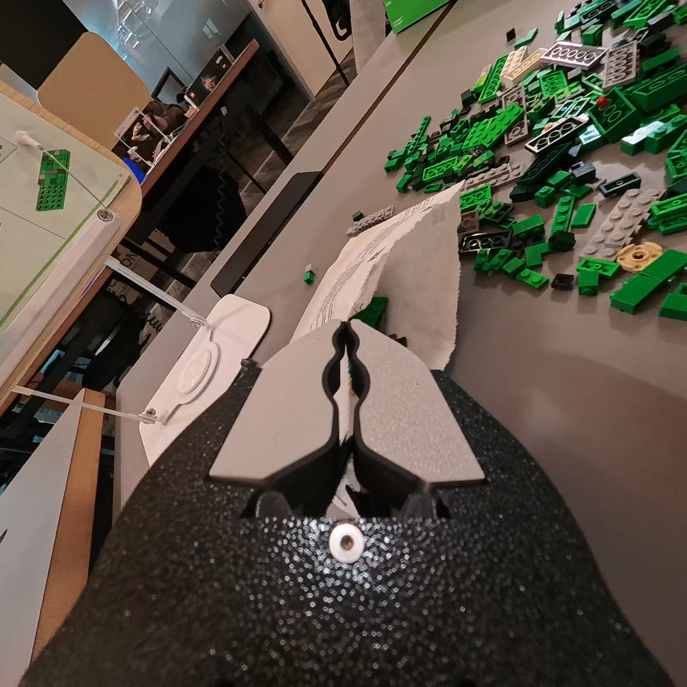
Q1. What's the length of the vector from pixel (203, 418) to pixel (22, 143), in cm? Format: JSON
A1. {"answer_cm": 36.9}

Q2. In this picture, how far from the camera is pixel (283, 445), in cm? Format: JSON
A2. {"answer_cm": 7.1}

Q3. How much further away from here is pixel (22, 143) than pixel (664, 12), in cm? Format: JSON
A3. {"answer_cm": 6.0}

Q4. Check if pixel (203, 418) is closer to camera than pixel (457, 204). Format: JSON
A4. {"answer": true}

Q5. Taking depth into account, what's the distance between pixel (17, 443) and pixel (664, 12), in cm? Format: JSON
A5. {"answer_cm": 221.5}

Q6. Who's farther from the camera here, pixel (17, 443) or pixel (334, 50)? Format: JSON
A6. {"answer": "pixel (334, 50)"}

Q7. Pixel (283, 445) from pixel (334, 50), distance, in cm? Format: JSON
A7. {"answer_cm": 484.7}

